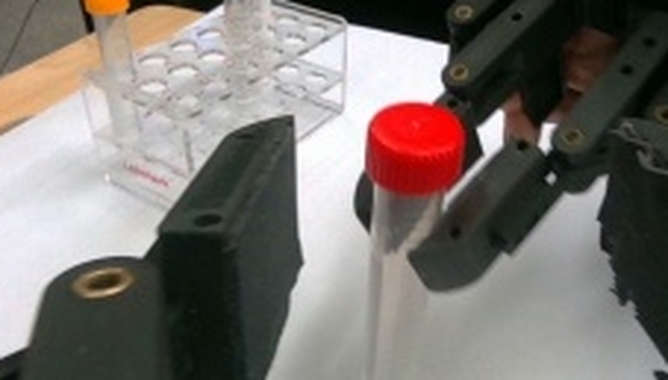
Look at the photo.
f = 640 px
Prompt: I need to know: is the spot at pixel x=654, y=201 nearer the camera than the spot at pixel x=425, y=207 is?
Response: yes

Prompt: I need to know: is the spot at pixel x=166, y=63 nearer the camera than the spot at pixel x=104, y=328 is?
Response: no

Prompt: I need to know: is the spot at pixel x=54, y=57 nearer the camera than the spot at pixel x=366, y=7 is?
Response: yes

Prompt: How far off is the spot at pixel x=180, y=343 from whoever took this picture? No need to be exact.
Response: The range from the camera to the spot at pixel x=180, y=343 is 8 centimetres.

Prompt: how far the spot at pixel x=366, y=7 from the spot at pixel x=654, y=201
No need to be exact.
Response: Between the spot at pixel x=366, y=7 and the spot at pixel x=654, y=201, the distance is 116 centimetres.

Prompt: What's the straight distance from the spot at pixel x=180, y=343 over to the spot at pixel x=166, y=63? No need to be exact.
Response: The straight-line distance between the spot at pixel x=180, y=343 and the spot at pixel x=166, y=63 is 33 centimetres.

